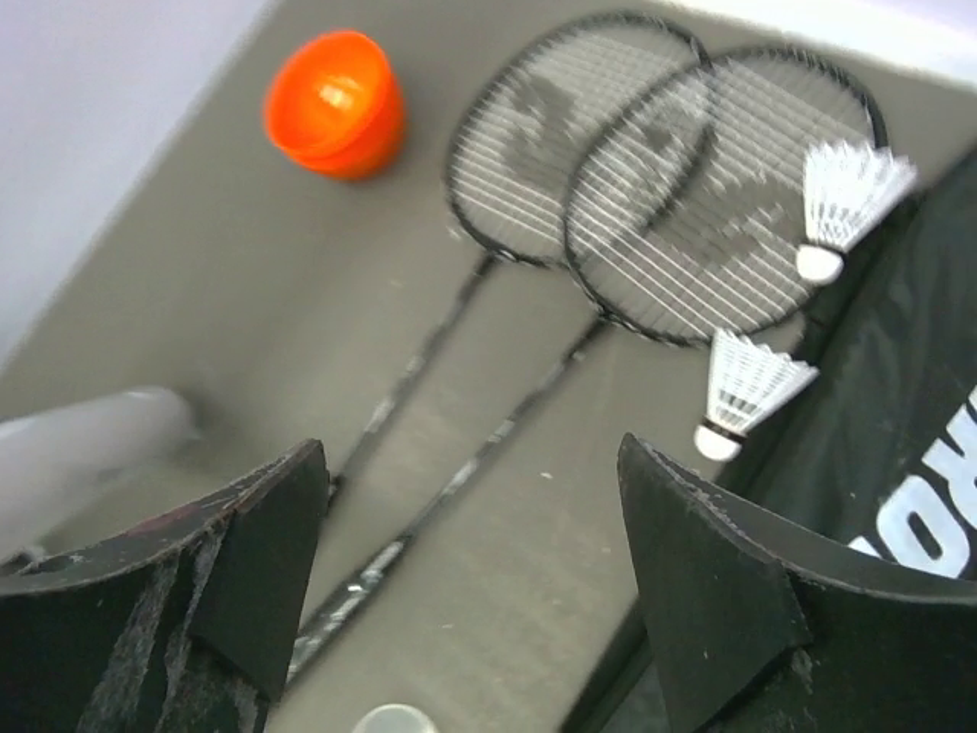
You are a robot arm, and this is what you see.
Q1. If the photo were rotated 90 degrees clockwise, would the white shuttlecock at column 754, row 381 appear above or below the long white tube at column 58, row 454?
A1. below

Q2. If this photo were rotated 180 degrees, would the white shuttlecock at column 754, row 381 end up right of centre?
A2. no

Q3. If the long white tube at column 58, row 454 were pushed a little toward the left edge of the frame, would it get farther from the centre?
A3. yes

